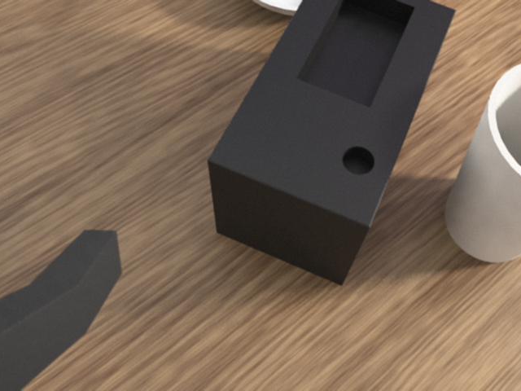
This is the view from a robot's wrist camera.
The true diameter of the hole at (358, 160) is 0.5in.
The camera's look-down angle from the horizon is 63°.
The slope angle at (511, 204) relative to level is 83°.
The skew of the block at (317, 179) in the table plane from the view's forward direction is 23°.
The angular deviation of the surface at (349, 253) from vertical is 0°.
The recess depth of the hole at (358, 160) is 0.4in.
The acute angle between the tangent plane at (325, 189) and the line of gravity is 90°.
